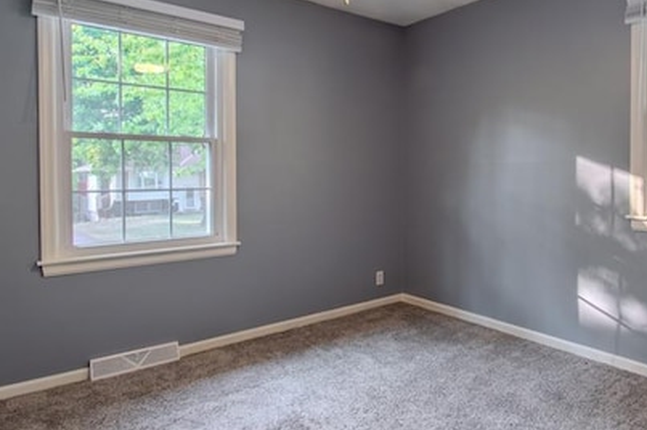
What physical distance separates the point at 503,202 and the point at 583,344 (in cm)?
110

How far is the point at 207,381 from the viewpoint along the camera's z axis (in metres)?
2.99

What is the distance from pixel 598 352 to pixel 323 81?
9.08ft

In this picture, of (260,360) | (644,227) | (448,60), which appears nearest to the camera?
(644,227)

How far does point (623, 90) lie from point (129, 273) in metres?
3.21

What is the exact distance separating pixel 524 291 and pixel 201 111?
8.52ft

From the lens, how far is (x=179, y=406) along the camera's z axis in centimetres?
269

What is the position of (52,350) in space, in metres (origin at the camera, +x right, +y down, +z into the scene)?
(-1.48, 0.74, 2.99)

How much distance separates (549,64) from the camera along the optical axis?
307 cm

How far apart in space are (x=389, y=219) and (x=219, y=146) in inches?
66.3

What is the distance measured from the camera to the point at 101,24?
2949 mm

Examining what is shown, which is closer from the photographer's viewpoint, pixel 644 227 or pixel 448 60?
pixel 644 227

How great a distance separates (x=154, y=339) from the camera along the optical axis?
10.8 feet

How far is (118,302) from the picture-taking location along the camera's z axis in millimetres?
3160

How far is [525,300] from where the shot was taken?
11.1ft

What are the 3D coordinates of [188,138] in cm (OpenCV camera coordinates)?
(-88, -51, 334)

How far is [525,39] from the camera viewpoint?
10.5ft

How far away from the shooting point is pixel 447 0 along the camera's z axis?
11.7 ft

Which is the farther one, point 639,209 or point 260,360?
point 260,360

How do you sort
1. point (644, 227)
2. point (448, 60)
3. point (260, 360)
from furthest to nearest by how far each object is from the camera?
point (448, 60), point (260, 360), point (644, 227)

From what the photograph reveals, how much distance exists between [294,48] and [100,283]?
2080 millimetres

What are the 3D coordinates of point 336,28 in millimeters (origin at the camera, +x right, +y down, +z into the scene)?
(114, -1530, 3893)

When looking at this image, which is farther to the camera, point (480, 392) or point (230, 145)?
point (230, 145)
